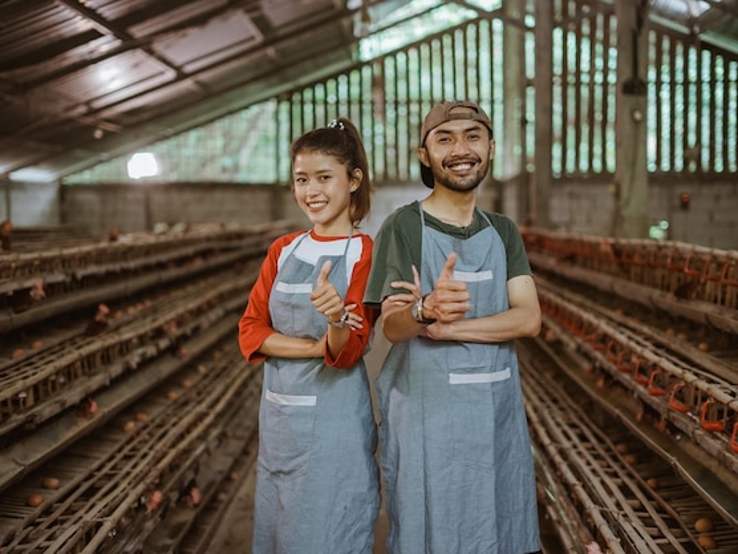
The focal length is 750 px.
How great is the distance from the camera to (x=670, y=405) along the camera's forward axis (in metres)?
2.95

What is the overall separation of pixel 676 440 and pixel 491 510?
1.48m

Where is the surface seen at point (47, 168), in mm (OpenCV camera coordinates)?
(-5634, -1905, 13207)

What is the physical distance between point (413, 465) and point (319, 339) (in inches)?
18.2

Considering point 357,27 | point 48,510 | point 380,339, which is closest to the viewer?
point 48,510

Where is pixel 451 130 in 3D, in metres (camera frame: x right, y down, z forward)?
(0.23, -0.41, 2.10)

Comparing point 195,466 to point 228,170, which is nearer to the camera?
point 195,466

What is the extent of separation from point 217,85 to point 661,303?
10.5 metres

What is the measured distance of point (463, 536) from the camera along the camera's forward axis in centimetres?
210

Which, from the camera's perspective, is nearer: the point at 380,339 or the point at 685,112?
the point at 380,339

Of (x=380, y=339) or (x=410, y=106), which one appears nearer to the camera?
(x=380, y=339)

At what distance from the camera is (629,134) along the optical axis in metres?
7.10

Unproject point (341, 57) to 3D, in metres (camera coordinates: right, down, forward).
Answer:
(-0.54, -4.34, 14.90)

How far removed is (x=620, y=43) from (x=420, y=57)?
8707 mm

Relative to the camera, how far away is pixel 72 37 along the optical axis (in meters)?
7.61

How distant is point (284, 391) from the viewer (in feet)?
7.43

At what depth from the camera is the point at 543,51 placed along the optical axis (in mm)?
10027

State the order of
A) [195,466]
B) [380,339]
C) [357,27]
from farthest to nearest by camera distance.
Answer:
1. [357,27]
2. [380,339]
3. [195,466]

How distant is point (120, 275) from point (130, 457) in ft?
5.57

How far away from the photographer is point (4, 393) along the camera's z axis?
292cm

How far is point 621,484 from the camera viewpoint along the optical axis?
342 centimetres

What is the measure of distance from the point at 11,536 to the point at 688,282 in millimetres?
3223

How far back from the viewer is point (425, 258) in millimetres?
2133
